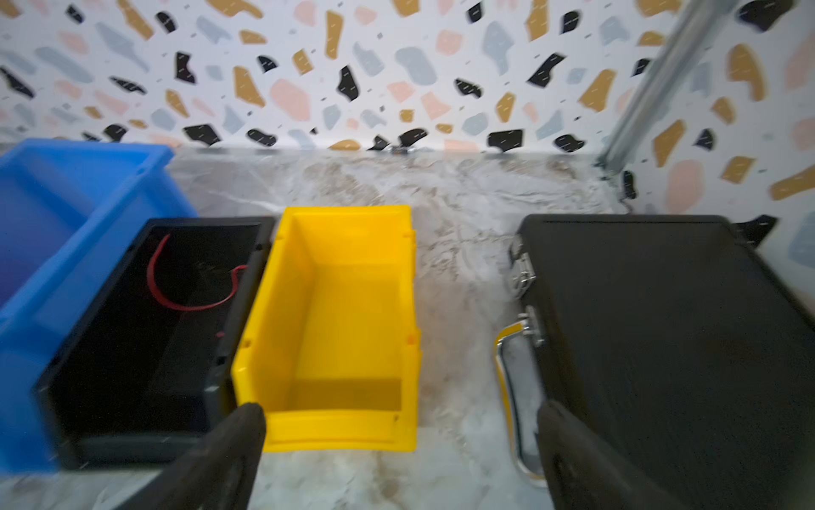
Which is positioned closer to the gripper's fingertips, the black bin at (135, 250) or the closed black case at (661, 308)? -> the closed black case
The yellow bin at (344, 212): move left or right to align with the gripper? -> right
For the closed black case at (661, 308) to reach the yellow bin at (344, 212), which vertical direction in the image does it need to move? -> up
